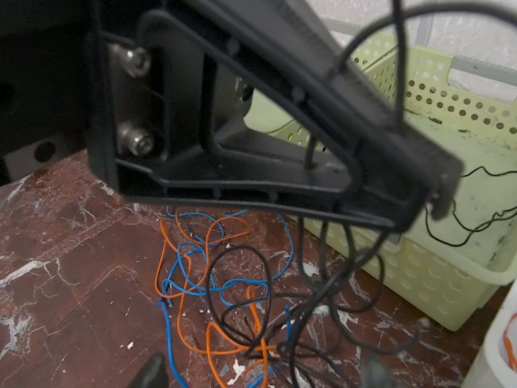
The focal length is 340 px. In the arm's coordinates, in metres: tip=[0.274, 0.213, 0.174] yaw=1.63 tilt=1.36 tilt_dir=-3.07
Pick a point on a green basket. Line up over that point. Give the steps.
Green basket: at (468, 95)
Going straight down, the gripper lands: below the image
Offset right in the image: about 0.255 m
Offset up in the image: about 0.355 m
Image right, in the arm's axes = (cos(yaw), sin(yaw)) = (cos(1.63), sin(1.63)) = (-0.059, 0.998)
Image up, in the arm's axes = (-sin(yaw), cos(yaw)) = (-0.998, -0.059)
Move = offset right * image right + offset up * image up = 0.255 * (-0.059, 0.998) + 0.355 * (-0.998, -0.059) = (-0.369, 0.234) m
Target = tip + move = (0.274, 0.213) + (-0.369, 0.234) = (-0.095, 0.447) m
Length of the move = sqrt((-0.369)^2 + 0.234^2) = 0.437 m
Lined up before moving (within 0.02 m)? 0.437 >= 0.02, so no
